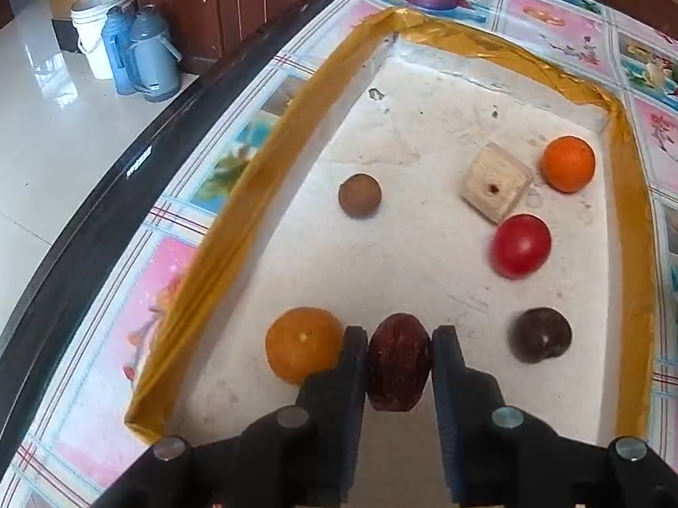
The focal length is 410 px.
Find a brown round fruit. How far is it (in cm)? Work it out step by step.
Position in the image: (359, 196)
Opposite edges: (350, 176), (370, 217)
Size in the image = √((370 - 350)² + (217 - 176)²) = 46 px
True size ≈ 2.2 cm
Distance from the camera = focal length · true size / size in the image = 410 · 2.2 / 46 = 19.6 cm
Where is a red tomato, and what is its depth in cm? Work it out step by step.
Position in the image: (521, 246)
Opposite edges: (507, 279), (533, 215)
Size in the image = √((533 - 507)² + (279 - 215)²) = 69 px
True size ≈ 3.4 cm
Distance from the camera = focal length · true size / size in the image = 410 · 3.4 / 69 = 20.2 cm
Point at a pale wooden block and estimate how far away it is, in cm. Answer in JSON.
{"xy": [495, 182], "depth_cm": 20.1}
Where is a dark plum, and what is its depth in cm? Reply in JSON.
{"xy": [539, 335], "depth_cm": 16.6}
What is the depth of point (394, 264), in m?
0.197
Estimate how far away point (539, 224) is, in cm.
19.3
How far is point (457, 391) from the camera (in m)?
0.087
